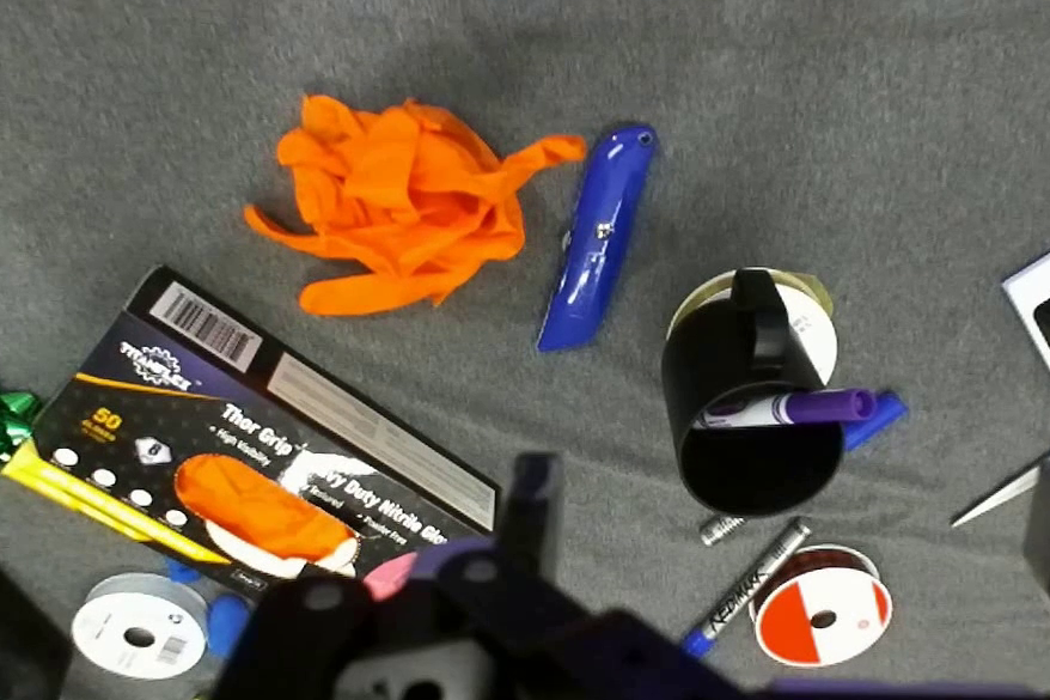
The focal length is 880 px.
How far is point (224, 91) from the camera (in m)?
0.44
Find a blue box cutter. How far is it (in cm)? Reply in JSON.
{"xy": [599, 242], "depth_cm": 48.5}
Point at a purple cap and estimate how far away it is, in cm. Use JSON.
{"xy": [825, 407], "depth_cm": 39.2}
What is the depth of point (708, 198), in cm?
49.3
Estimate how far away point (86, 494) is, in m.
0.49
